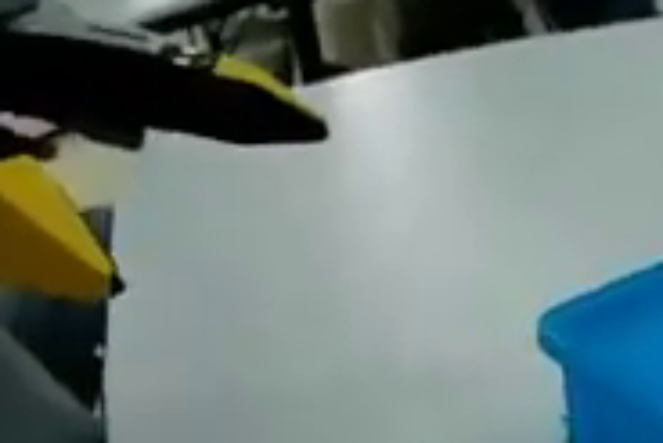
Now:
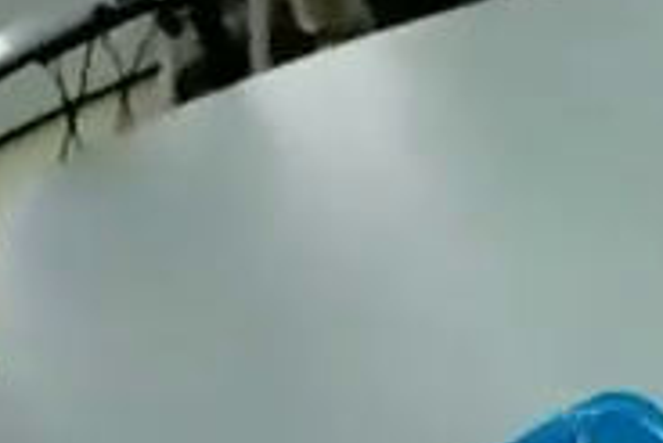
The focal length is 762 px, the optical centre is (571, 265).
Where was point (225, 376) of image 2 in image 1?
[421, 252]
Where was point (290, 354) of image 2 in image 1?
[477, 241]
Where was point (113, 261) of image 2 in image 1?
[272, 183]
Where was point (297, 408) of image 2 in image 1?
[496, 271]
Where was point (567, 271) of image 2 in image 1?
out of view
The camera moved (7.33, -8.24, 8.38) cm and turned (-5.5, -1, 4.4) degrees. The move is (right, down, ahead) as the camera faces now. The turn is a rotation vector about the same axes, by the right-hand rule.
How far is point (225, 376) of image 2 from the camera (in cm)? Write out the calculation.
Match in image 1: (421, 252)
Lens distortion: too large to triangulate
Depth by eye ≈ 28.9 cm
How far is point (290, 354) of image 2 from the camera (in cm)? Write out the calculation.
Match in image 1: (477, 241)
Lens distortion: too large to triangulate
Depth by eye ≈ 29.8 cm
